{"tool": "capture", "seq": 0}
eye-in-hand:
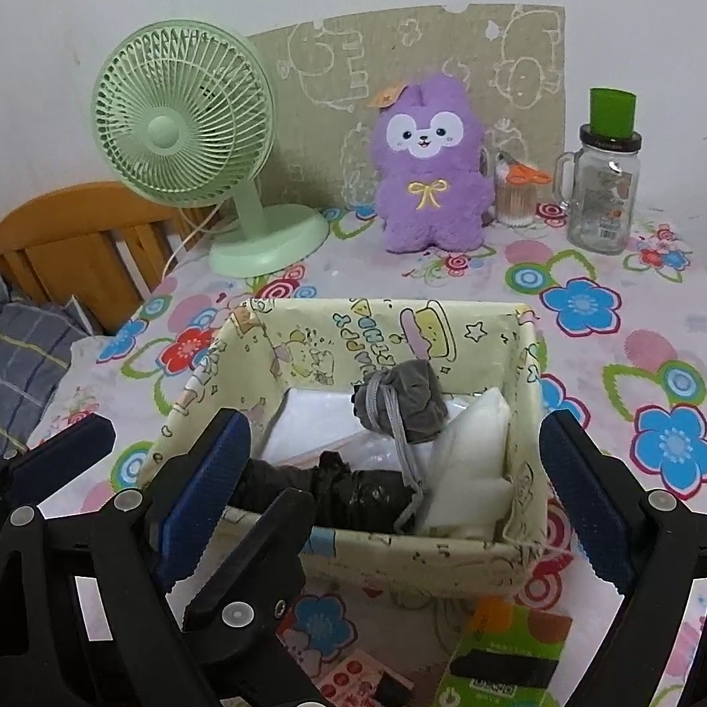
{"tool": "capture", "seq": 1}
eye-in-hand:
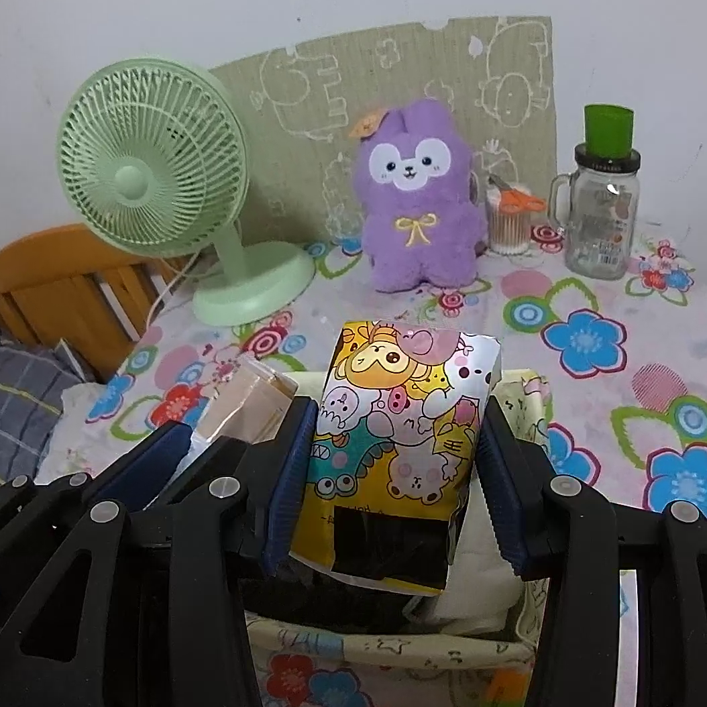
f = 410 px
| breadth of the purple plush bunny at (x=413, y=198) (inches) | 4.9 |
